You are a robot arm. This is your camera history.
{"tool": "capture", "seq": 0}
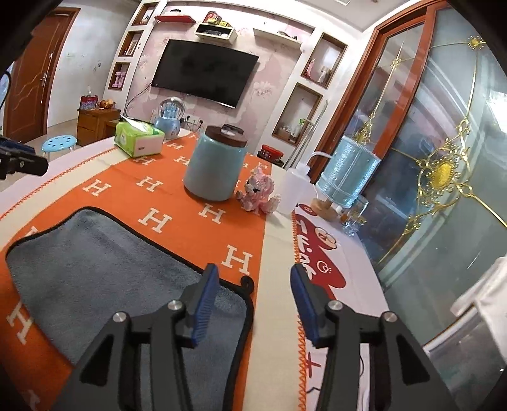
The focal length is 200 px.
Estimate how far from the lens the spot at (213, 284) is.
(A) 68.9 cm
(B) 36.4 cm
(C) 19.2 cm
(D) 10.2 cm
D
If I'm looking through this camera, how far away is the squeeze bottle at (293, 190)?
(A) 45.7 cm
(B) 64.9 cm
A
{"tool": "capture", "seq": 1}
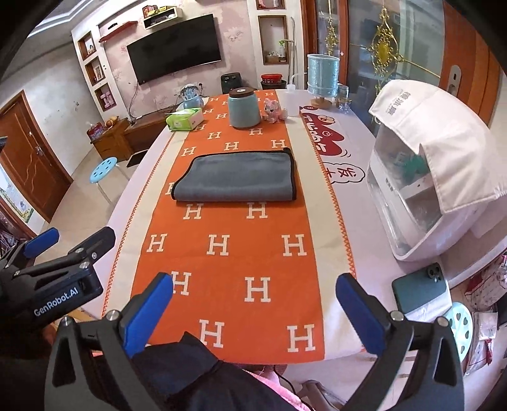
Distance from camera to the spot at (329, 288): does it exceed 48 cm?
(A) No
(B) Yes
A
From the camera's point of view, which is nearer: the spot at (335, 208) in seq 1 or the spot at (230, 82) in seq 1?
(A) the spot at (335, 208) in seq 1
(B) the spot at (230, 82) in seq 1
A
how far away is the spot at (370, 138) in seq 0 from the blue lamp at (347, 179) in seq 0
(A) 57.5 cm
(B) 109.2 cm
A
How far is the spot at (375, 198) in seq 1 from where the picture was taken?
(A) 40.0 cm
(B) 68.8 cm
A
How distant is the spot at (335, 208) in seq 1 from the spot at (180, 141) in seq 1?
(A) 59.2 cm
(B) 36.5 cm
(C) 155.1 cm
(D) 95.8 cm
A
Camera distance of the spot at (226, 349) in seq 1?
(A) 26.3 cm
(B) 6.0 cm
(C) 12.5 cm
A
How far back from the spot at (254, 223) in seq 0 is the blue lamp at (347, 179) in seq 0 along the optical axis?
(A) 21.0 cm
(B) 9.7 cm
B
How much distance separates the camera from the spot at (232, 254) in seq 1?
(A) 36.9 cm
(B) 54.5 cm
A
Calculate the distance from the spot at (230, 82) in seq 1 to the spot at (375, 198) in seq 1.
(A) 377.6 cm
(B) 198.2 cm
B
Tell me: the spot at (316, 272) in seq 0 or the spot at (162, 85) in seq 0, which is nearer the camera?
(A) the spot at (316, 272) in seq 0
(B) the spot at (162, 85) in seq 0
A
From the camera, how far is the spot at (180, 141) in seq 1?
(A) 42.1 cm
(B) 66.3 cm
B
